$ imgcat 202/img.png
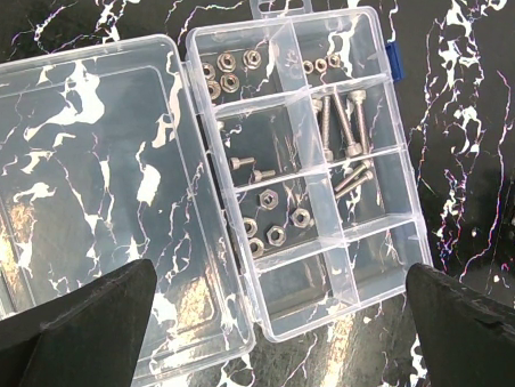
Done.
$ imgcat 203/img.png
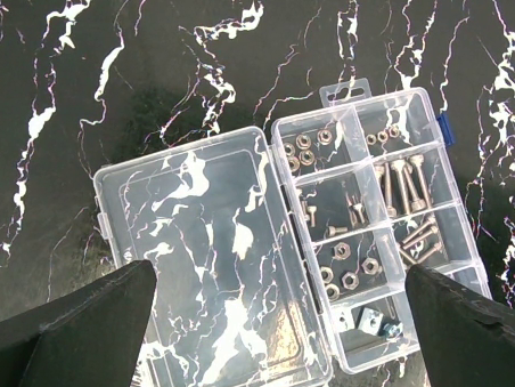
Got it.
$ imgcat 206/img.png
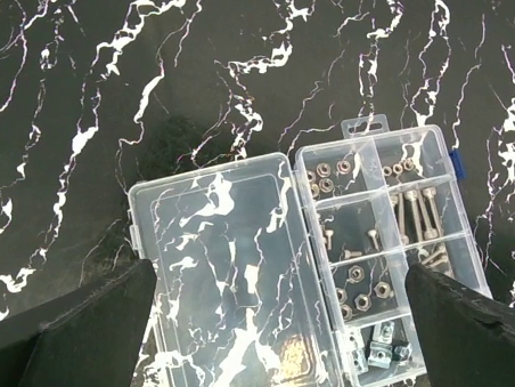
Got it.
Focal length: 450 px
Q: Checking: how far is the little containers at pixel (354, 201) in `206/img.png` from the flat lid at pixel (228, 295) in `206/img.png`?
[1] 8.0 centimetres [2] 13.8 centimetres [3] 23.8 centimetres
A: 2
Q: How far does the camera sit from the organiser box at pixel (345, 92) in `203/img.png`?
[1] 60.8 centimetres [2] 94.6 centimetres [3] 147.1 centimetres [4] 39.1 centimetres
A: 4
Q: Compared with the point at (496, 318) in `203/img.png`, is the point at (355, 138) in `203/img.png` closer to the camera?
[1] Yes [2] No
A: 2
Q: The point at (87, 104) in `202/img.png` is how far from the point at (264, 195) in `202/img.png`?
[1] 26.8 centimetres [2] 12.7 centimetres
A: 2
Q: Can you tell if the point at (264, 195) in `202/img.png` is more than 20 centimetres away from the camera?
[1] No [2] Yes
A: 2
